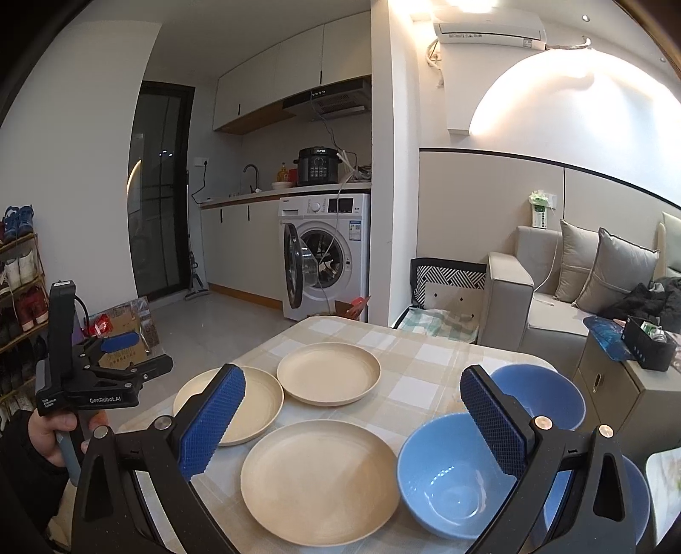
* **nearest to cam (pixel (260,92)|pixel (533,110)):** pixel (533,110)
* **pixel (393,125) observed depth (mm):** 1136
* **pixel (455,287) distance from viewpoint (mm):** 1727
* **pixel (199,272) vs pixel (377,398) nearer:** pixel (377,398)
